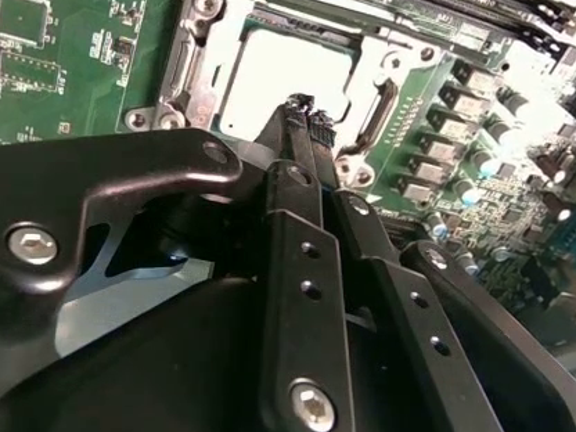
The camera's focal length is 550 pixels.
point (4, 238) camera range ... 6.9 centimeters
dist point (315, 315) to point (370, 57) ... 13.3 centimeters
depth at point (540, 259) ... 26.8 centimeters
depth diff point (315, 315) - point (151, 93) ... -11.6 centimeters
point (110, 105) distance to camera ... 19.6 centimeters
